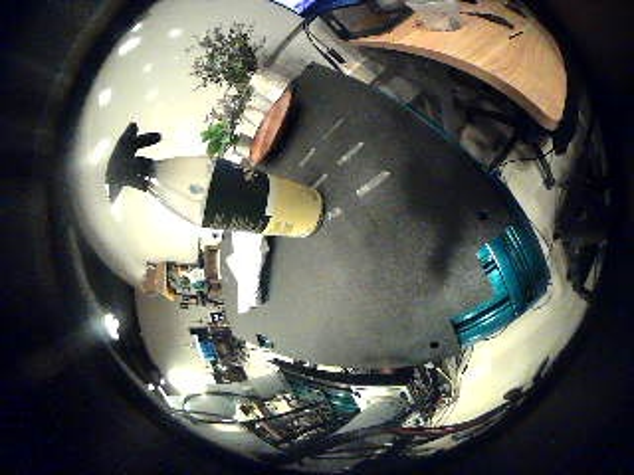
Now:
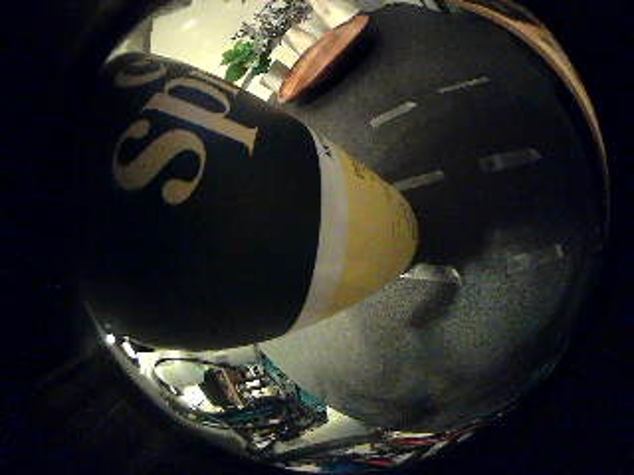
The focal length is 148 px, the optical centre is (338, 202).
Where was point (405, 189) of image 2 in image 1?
[317, 185]
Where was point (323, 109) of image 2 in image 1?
[280, 162]
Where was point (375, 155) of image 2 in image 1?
[305, 177]
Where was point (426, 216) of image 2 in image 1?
[325, 191]
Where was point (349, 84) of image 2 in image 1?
[290, 143]
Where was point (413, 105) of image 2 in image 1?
[315, 147]
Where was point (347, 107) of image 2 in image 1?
[291, 158]
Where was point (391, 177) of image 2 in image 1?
[312, 183]
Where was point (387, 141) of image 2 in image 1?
[308, 169]
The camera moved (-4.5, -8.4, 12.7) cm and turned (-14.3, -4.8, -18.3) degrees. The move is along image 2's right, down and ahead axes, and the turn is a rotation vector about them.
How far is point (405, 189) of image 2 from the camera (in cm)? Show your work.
Same point in image 1: (317, 185)
Lens distortion: small
Without the rotation = (317, 185) rotated by (14.3, 4.8, 18.3) degrees = (341, 142)
Parallax in x = 341 - 405 = -64 px
Pixels from centre = 341 - 338 = 3 px
Depth = (focal length * move right - pixels from centre * move ahead) / parallax = (148 * (-4.5) - 3 * 12.7) / (-64) = (-666 - 38.1) / (-64) = -704.1 / (-64) = 11.0 cm
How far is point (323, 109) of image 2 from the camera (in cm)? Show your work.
Same point in image 1: (280, 162)
Lens distortion: too large to triangulate
Estimated depth ≈ 21.0 cm
